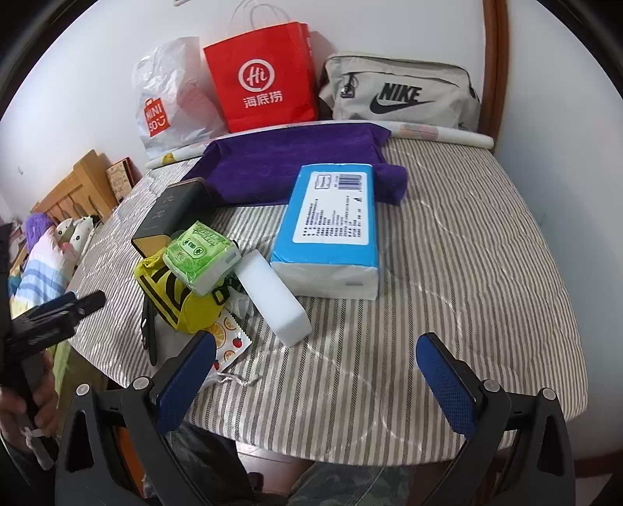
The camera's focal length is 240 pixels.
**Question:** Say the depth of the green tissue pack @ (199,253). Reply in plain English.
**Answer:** The green tissue pack @ (199,253) has a depth from the camera of 0.188 m.

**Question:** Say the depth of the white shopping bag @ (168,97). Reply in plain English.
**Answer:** The white shopping bag @ (168,97) has a depth from the camera of 0.384 m.

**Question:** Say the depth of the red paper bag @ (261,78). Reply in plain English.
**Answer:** The red paper bag @ (261,78) has a depth from the camera of 0.410 m.

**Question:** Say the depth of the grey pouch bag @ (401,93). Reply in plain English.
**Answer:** The grey pouch bag @ (401,93) has a depth from the camera of 0.383 m.

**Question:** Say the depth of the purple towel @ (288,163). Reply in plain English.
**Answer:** The purple towel @ (288,163) has a depth from the camera of 0.399 m.

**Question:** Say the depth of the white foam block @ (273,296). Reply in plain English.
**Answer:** The white foam block @ (273,296) has a depth from the camera of 0.186 m.

